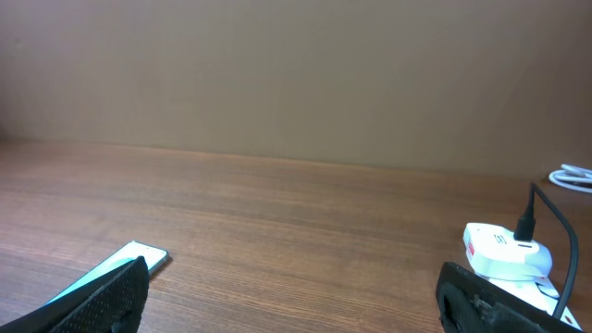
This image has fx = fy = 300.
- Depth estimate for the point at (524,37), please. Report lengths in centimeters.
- 46.8 cm
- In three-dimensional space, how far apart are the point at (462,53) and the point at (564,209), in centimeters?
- 29.3 cm
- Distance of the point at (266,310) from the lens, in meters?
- 0.305 m
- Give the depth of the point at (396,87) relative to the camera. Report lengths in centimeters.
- 54.7 cm
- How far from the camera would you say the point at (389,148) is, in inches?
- 23.5 in
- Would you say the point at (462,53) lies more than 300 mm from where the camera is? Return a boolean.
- True
